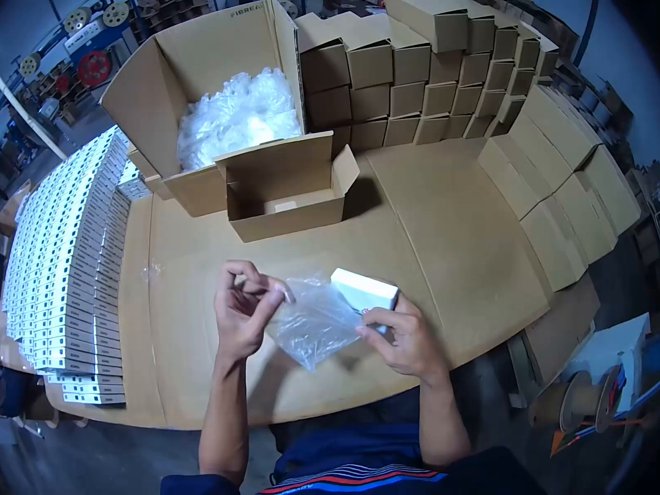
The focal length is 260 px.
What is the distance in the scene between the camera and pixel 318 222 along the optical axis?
0.510 m

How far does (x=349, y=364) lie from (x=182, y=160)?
1.836 ft

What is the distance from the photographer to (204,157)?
50.1 centimetres

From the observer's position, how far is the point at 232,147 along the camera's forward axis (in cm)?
49.0

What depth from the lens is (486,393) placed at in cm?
103.1

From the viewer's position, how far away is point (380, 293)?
29.8 centimetres

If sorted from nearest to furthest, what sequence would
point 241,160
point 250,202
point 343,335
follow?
1. point 343,335
2. point 241,160
3. point 250,202

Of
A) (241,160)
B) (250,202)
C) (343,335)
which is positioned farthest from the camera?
(250,202)

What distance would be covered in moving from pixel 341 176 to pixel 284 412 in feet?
1.482

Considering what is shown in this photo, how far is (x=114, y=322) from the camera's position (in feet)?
1.411

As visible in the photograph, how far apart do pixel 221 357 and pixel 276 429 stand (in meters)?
0.303

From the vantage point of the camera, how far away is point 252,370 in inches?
16.27

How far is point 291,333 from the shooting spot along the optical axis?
0.291 m

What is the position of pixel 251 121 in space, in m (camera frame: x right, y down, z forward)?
(-0.167, -0.277, 0.488)

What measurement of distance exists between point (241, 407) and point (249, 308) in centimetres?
16.3

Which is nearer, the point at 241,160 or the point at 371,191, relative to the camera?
the point at 241,160

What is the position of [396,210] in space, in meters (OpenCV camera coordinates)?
(0.151, -0.083, 0.558)

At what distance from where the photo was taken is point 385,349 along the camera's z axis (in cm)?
29.4

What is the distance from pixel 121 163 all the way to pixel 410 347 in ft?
2.695

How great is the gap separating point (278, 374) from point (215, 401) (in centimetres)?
15.2

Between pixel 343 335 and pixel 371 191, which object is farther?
pixel 371 191

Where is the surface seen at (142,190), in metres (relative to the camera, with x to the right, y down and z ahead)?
(-0.517, -0.163, 0.555)
